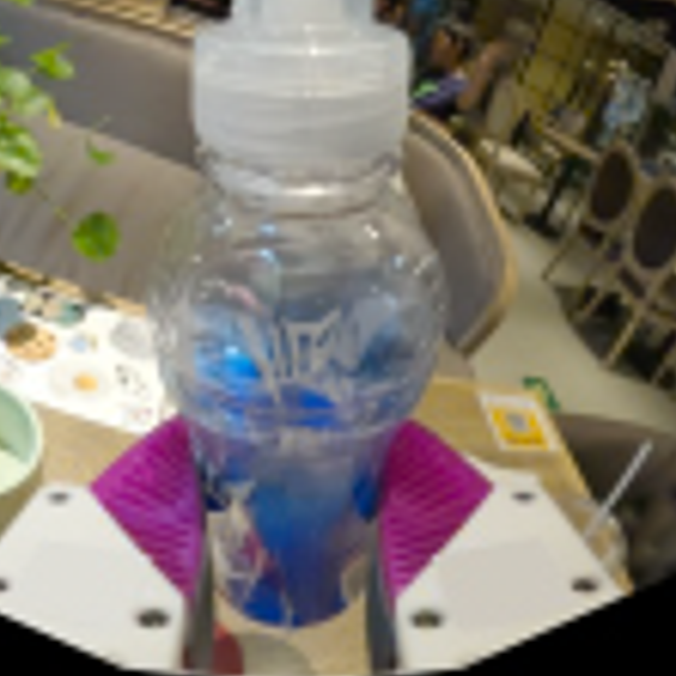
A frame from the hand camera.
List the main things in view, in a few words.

bottle, gripper, table, chairs, green leaves, patterned paper, bowl, yellow and white card

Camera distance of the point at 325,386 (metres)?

0.09

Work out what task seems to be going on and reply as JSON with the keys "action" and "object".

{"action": "gripping", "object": "clear bottle with blue contents"}

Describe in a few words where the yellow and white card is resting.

on the wooden table

